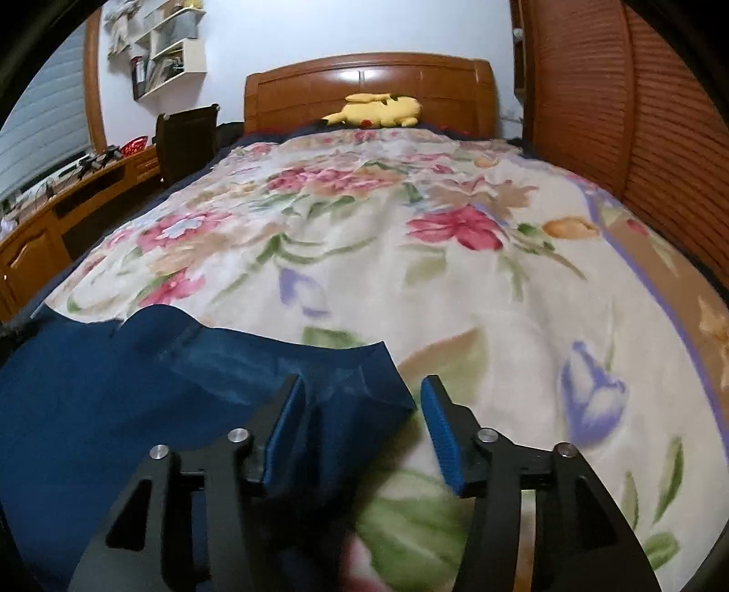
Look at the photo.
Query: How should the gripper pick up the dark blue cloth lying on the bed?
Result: Pinch a raised fold or edge of the cloth gently and lift it slowly so it doesn't drag the bedding along.
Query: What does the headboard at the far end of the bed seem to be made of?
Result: Brown polished wood
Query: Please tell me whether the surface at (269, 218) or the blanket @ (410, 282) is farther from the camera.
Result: The surface at (269, 218)
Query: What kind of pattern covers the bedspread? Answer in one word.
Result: Floral
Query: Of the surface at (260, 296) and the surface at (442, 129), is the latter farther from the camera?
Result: Yep
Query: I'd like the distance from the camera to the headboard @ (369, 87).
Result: 1.121 m
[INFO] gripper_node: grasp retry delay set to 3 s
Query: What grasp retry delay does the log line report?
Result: The log line reports a grasp retry delay of 3 s.
